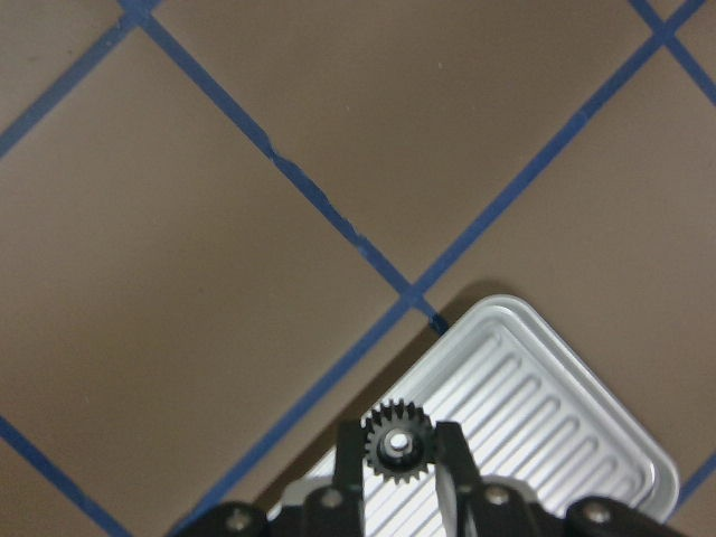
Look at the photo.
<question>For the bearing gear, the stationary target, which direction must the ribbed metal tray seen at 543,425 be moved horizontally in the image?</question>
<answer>left</answer>
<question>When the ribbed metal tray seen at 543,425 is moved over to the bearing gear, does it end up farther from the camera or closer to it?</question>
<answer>closer</answer>
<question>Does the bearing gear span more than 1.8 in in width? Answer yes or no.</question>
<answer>no</answer>
